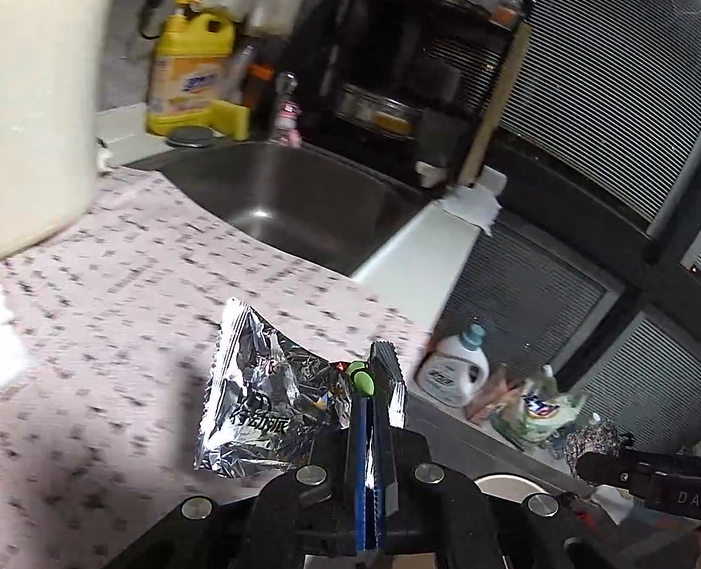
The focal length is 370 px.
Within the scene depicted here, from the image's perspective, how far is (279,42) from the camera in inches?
24.49

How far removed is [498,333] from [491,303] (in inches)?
3.66

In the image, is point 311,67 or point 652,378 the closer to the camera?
point 311,67

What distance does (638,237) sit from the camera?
2.134 ft

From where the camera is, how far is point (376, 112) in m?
0.586

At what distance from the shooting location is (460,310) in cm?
94.9

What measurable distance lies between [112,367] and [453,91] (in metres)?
0.833

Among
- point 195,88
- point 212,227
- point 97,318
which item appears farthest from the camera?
point 195,88

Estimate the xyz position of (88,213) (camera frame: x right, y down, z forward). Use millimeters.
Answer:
(-281, -82, 315)

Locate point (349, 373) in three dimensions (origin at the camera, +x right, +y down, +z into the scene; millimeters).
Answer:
(-1, 32, 131)

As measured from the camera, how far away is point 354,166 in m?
0.618

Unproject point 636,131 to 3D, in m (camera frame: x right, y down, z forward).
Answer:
(0.625, -0.358, 0.577)

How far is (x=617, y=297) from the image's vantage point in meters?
0.730

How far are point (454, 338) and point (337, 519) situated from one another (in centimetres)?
88.2

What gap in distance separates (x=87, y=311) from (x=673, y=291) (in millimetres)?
1045

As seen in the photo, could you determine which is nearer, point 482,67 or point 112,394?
point 112,394

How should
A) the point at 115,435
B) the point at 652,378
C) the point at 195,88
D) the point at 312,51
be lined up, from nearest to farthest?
the point at 115,435 → the point at 195,88 → the point at 312,51 → the point at 652,378

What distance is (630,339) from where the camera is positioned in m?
0.747

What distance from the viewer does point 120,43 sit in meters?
0.400

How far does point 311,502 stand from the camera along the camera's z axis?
2.64 inches

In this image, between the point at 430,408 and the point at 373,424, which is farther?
the point at 430,408

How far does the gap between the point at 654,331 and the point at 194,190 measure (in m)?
1.078

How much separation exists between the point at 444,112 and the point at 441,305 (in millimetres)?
365
